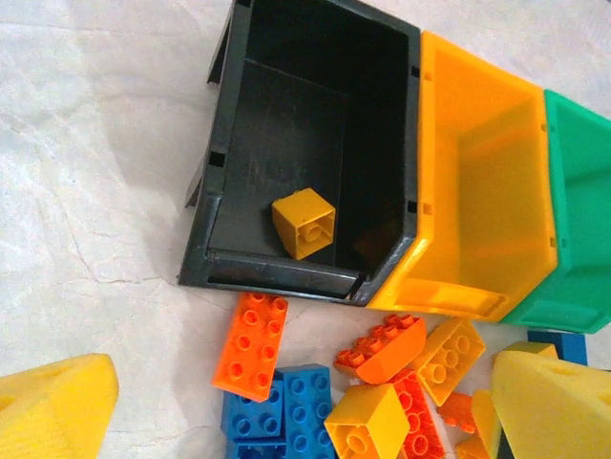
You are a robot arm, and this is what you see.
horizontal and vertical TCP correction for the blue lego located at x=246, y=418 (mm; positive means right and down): (-31, 116)
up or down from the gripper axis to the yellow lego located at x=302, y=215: down
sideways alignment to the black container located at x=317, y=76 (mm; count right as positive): 13
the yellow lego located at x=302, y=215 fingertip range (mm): 155
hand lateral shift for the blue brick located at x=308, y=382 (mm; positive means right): 5
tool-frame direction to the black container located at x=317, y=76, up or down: up
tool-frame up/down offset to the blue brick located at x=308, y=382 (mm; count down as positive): 114
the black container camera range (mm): 286
